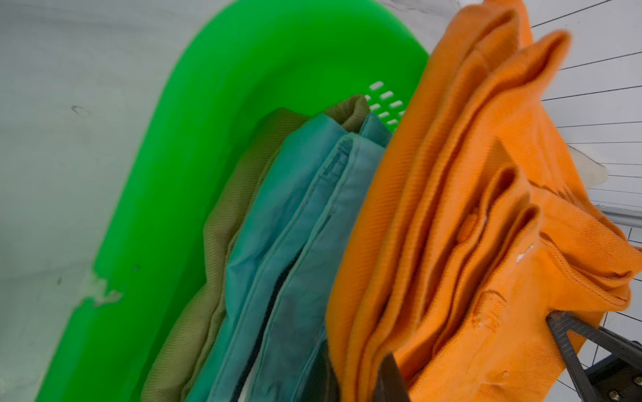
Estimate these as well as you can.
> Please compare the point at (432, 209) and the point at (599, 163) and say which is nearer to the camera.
the point at (432, 209)
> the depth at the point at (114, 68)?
13.2 centimetres
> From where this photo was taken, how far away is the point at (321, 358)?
7.4 centimetres
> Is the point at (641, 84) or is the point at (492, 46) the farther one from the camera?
the point at (641, 84)
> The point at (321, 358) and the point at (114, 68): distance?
15.4 centimetres
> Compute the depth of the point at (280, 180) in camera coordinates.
11.2 centimetres
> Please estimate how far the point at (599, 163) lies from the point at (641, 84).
22.5 centimetres
